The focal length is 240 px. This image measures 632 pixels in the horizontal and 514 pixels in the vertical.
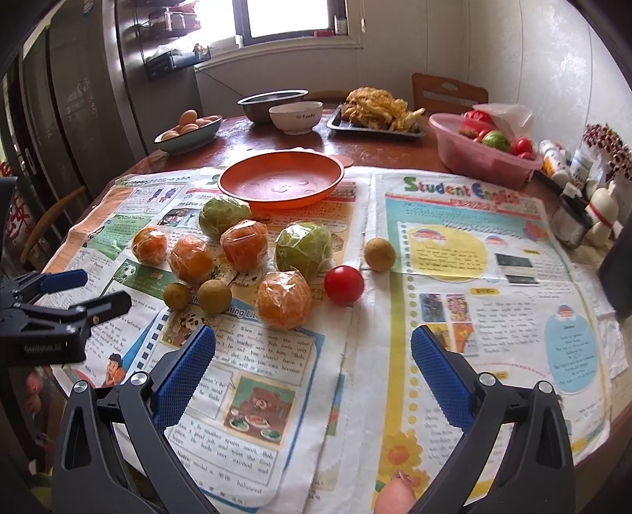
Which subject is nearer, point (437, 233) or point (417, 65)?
point (437, 233)

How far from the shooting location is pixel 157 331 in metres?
0.164

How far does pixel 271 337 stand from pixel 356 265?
91mm

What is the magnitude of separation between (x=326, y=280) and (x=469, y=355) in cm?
11.9

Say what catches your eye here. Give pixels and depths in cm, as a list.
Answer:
- red tomato (343, 284): 16.1 cm
- empty orange plate (280, 180): 30.6 cm
- metal bowl (272, 102): 47.3 cm
- white bowl (296, 116): 40.6 cm

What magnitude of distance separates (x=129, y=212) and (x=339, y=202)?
33.6cm

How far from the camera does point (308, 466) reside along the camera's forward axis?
0.100 m

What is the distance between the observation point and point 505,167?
0.757 ft

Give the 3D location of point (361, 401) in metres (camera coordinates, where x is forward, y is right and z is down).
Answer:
(0.127, 0.029, 0.085)

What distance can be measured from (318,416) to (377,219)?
7.47 inches

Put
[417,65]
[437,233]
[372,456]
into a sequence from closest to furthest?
1. [372,456]
2. [437,233]
3. [417,65]

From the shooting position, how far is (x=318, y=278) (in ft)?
0.636

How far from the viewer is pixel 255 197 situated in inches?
10.99

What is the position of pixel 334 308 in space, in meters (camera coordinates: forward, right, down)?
(0.174, 0.015, 0.034)

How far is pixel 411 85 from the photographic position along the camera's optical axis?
96.8 cm

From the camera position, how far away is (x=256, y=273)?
202 millimetres

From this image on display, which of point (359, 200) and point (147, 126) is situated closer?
point (359, 200)

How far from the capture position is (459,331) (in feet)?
0.491
